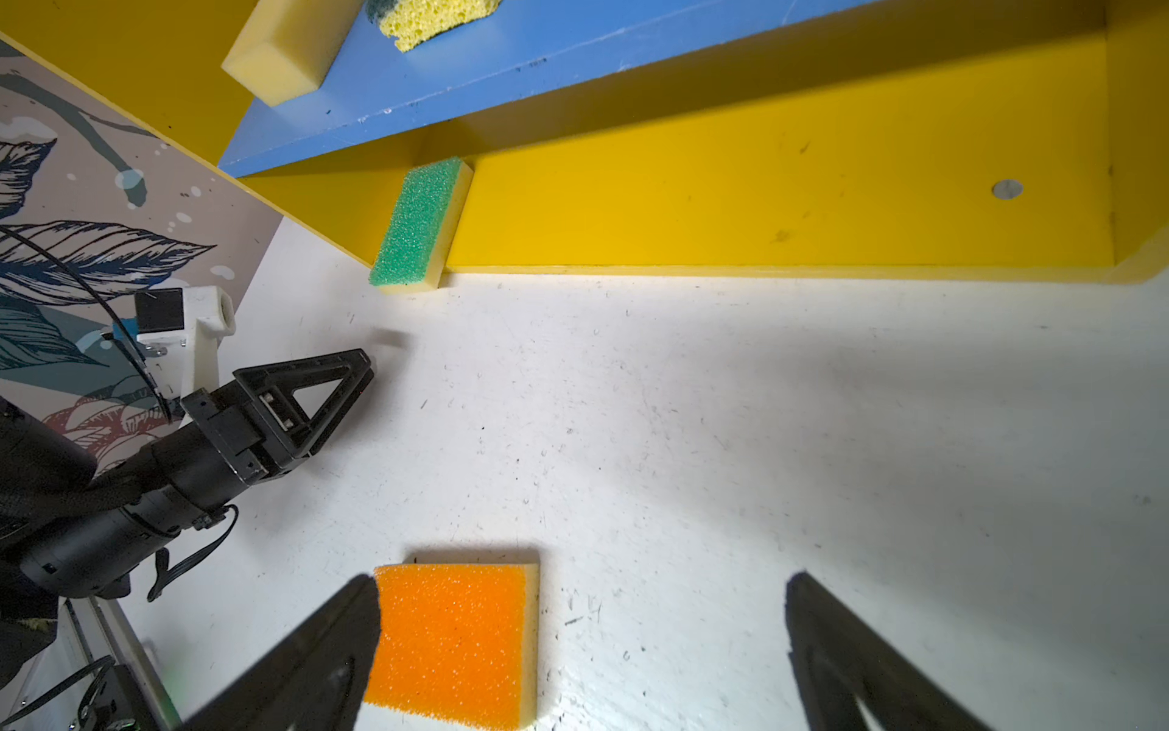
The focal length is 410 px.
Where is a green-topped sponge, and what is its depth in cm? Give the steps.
Position in the image: (416, 245)
Edges: (400, 291), (442, 161)
Size in pixels = sqrt((442 - 400)**2 + (291 - 161)**2) = 137 px
Physical size ~ 12.0 cm
Distance = focal length * physical size / size in pixels = 410 * 12.0 / 137 = 35.9 cm
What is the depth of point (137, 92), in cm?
26.7
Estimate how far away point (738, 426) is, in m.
0.21
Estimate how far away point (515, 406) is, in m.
0.28
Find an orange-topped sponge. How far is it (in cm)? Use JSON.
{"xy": [456, 648], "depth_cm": 22.3}
